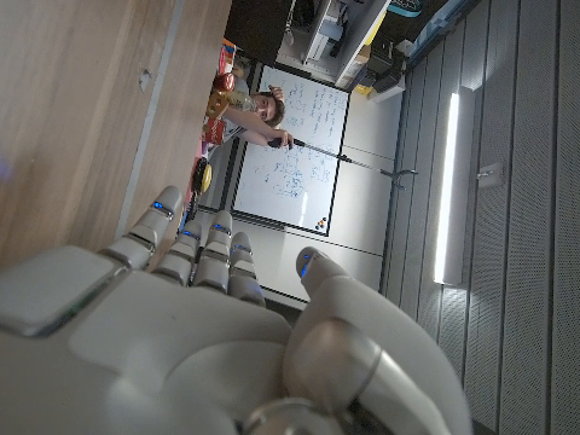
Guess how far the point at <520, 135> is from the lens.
1.66 metres
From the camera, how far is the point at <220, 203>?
1.99 metres
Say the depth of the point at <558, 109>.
1.49 metres
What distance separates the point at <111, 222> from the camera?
0.20 metres
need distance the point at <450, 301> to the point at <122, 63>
2.10 metres
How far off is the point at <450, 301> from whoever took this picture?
1.83 metres
